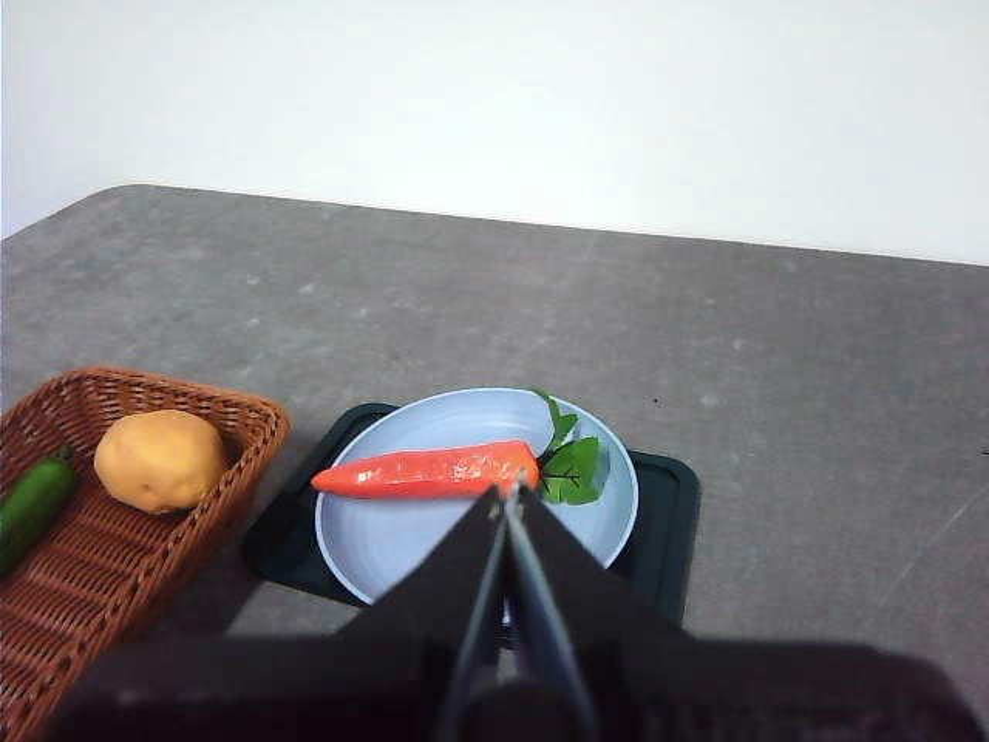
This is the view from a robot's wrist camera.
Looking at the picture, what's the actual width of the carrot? Around 0.029 meters.
